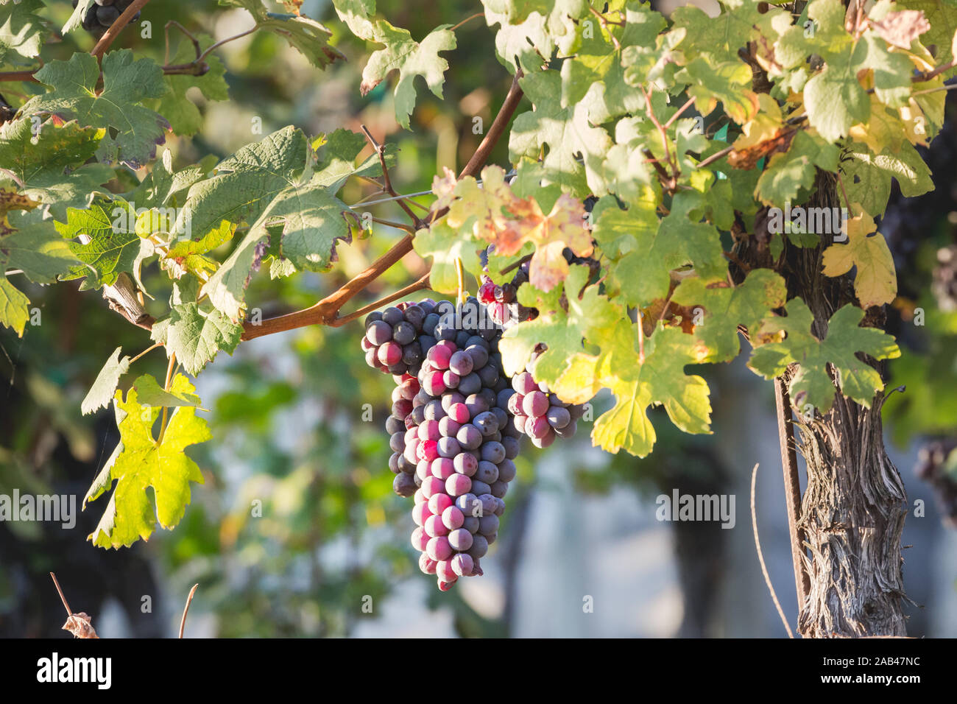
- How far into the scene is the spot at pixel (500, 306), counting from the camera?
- Roughly 75.4 cm
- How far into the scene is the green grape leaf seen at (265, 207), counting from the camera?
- Roughly 74.2 cm
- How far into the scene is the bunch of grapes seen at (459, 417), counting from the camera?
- Roughly 76.7 cm
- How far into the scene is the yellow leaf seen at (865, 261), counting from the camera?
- Roughly 70.4 cm
